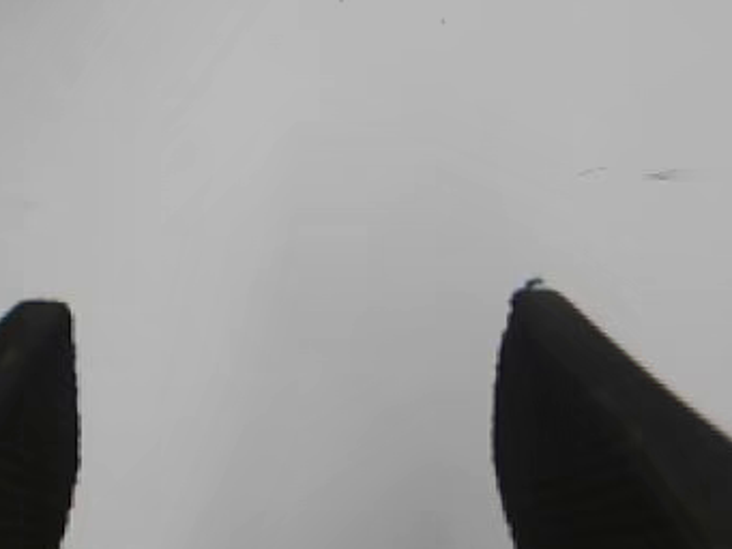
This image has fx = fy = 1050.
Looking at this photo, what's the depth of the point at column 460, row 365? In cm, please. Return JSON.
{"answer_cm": 33.8}
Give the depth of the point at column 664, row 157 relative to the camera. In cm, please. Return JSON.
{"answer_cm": 38.7}
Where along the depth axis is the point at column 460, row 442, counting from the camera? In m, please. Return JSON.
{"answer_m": 0.326}
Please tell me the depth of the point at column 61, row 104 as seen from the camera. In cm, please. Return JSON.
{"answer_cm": 37.0}
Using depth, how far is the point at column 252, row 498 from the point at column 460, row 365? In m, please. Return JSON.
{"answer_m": 0.077}
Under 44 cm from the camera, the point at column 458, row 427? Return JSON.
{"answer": true}
